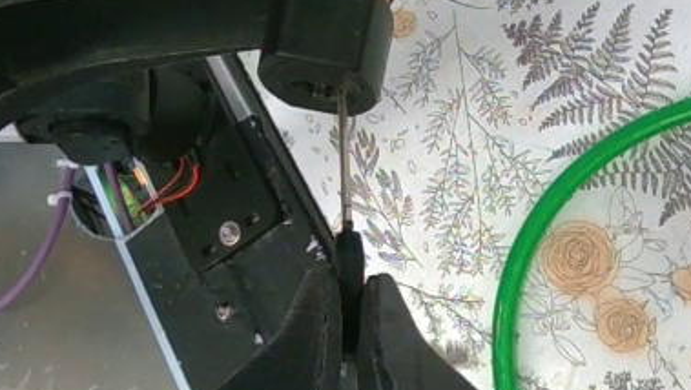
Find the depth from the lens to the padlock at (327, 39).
5.4 inches
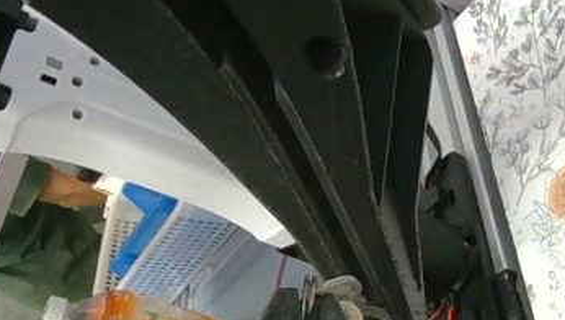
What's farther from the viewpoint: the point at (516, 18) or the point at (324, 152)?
the point at (516, 18)
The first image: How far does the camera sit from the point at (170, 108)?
18.8 inches
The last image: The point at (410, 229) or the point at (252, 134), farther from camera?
the point at (410, 229)
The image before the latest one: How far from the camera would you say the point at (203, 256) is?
19.7 inches
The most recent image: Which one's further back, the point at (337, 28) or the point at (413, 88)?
the point at (413, 88)
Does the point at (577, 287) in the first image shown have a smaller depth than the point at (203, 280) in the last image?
yes
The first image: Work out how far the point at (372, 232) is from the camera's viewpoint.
18.3 inches
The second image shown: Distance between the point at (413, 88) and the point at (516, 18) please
17.2 inches
